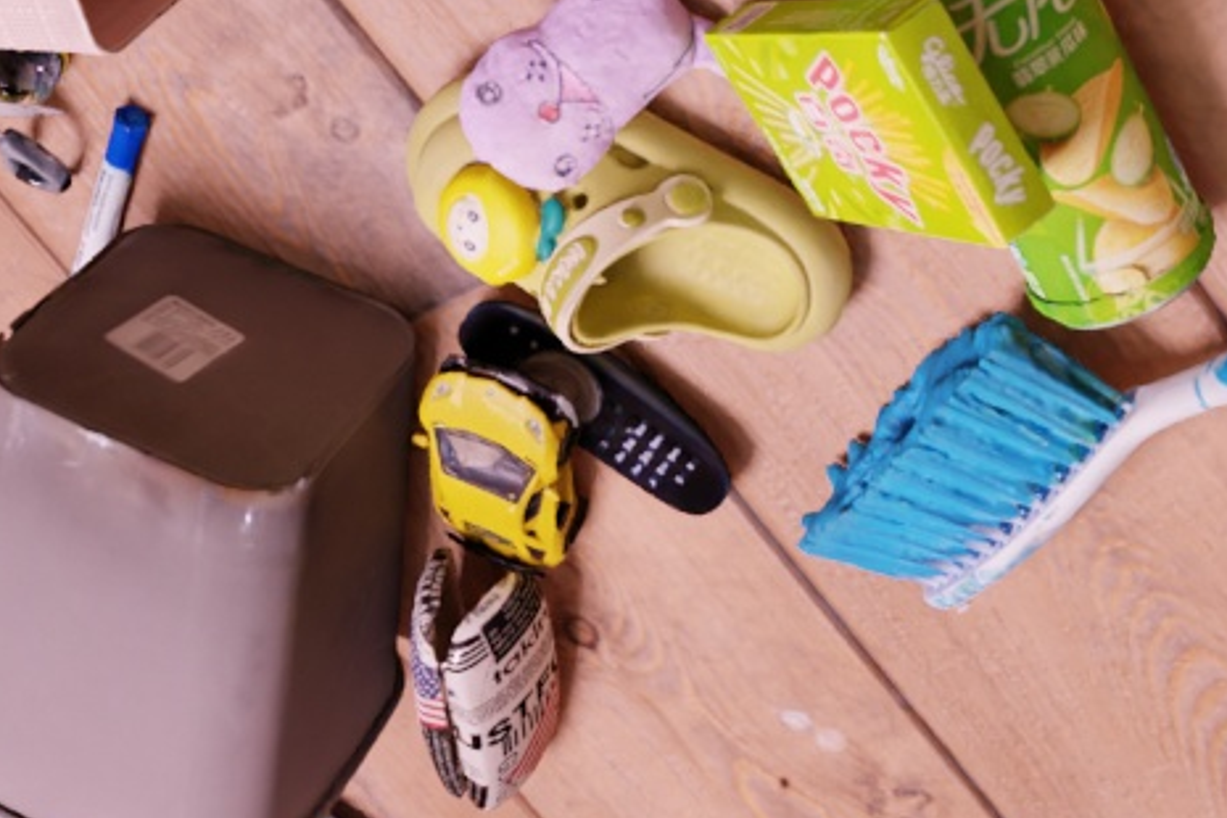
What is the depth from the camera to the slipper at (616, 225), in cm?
95.7
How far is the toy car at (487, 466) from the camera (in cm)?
105.4
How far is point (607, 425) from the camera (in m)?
1.03
